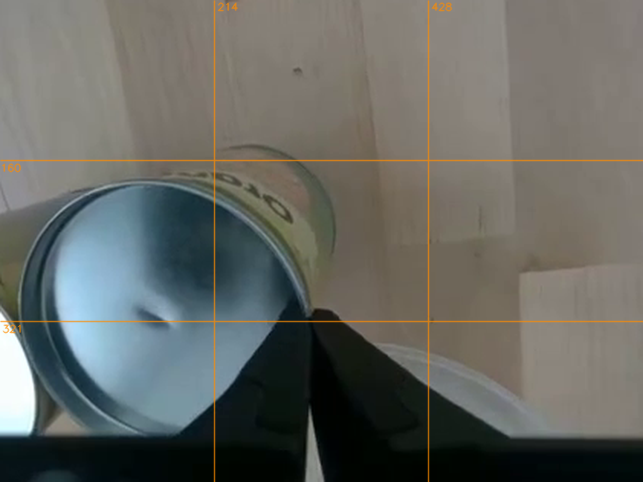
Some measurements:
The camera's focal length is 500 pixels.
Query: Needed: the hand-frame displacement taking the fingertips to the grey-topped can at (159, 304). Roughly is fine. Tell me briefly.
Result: Should be 0.03 m to the left, 0.01 m up and 0.00 m forward.
